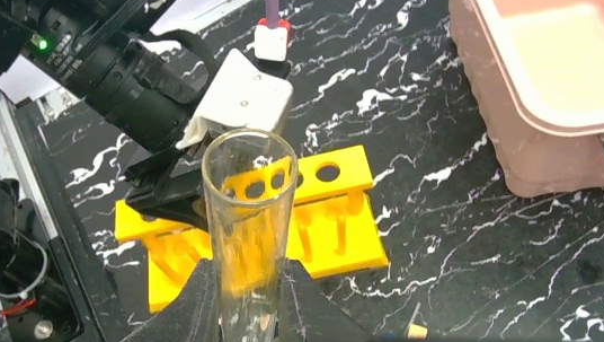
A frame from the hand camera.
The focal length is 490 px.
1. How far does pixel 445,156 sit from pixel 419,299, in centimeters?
My estimate is 16.0 cm.
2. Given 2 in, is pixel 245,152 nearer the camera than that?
Nope.
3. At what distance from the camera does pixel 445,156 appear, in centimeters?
52.5 cm.
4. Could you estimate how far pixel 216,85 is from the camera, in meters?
0.279 m or so.
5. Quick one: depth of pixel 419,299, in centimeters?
Pixel 419,299 sits about 44.4 cm away.
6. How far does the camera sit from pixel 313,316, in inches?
Around 3.7 in.
